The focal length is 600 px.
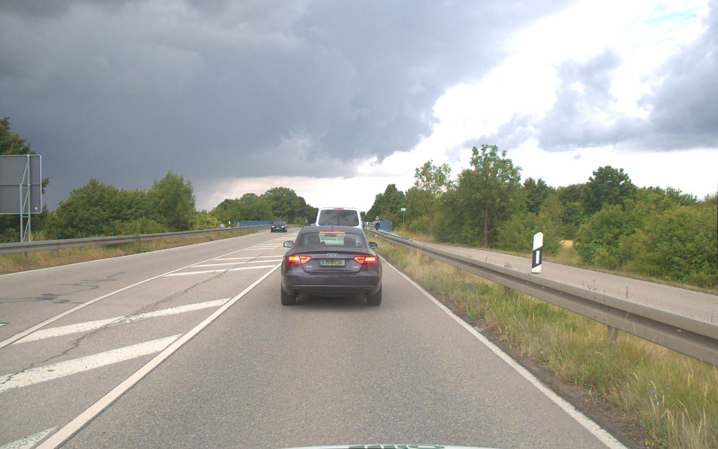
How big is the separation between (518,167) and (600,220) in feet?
48.9

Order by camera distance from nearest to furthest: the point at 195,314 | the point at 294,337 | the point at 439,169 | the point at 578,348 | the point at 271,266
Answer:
the point at 578,348 → the point at 294,337 → the point at 195,314 → the point at 271,266 → the point at 439,169

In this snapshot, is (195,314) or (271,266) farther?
(271,266)

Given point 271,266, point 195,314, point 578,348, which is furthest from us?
point 271,266

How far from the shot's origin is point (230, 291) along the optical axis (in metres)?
13.0

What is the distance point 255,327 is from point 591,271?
45.0 ft

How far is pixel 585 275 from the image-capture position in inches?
705

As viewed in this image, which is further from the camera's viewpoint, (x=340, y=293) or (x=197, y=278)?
(x=197, y=278)

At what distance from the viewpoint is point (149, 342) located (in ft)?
24.9

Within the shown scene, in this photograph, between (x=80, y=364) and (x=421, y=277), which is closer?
(x=80, y=364)

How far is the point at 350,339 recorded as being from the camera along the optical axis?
25.9 ft

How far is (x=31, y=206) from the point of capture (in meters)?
21.8

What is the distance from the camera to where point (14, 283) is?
1426 cm

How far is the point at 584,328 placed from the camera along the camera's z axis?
7.26 meters

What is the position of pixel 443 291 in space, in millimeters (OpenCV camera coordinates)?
(1614, 1381, 12380)

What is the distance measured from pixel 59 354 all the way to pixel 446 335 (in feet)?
15.7

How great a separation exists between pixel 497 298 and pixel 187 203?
140 ft

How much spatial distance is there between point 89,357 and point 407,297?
263 inches

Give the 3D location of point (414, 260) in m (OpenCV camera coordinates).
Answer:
(1.61, 1.21, 19.56)

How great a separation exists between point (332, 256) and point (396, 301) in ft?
6.61

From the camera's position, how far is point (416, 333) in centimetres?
827

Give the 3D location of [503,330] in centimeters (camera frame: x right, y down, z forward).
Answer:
(181, 136, 790)

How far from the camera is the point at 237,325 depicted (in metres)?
8.76
